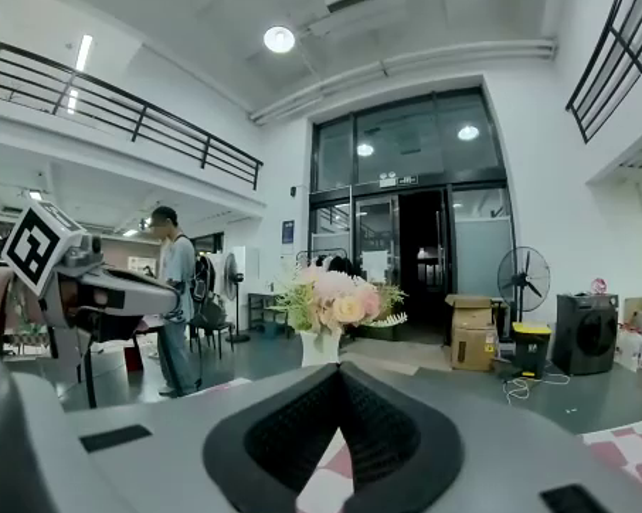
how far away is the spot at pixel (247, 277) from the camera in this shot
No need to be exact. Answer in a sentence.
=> The spot at pixel (247, 277) sits about 4.0m away.
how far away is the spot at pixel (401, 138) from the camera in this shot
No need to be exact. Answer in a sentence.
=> The spot at pixel (401, 138) sits about 3.3m away.
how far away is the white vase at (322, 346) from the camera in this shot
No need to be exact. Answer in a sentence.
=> The white vase at (322, 346) sits about 0.3m away.
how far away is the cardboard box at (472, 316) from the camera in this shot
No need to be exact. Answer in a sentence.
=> The cardboard box at (472, 316) sits about 2.1m away.
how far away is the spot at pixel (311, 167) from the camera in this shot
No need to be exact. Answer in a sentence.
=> The spot at pixel (311, 167) sits about 4.2m away.
